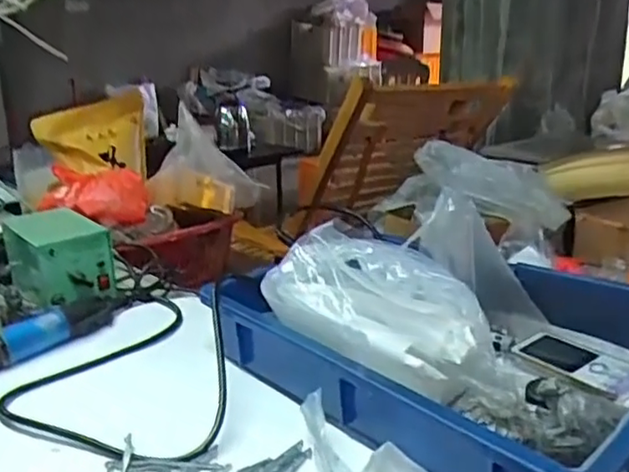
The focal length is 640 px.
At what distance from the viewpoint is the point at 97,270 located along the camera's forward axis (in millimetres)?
854

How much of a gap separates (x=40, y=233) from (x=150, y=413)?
29.8 cm

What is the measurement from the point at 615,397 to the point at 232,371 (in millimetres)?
386

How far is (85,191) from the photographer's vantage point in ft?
3.801

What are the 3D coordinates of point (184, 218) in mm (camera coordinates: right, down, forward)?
(-248, -33, 1225)

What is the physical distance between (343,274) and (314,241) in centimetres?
4.5

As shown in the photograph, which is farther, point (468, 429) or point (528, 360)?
point (528, 360)

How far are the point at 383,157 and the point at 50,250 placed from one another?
1.039m

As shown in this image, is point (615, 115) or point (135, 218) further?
point (615, 115)

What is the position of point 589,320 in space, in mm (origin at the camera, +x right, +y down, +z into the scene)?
(281, 87, 656)

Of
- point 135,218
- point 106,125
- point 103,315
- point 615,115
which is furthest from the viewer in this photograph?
point 615,115

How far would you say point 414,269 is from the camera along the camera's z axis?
0.572 m

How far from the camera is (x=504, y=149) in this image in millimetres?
1374

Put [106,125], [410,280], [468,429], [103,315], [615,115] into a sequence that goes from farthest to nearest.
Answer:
1. [615,115]
2. [106,125]
3. [103,315]
4. [410,280]
5. [468,429]

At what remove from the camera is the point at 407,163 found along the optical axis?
172.1 centimetres

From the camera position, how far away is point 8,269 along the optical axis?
97.1 cm

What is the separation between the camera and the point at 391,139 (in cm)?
164.4

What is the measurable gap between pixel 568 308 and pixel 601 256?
1.026 ft

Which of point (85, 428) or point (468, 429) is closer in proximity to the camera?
point (468, 429)

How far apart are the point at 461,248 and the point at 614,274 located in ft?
1.350

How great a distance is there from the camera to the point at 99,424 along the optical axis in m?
0.679

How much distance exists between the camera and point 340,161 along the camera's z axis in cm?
163.1

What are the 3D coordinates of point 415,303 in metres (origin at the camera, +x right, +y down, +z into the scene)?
(0.089, 0.060, 0.569)
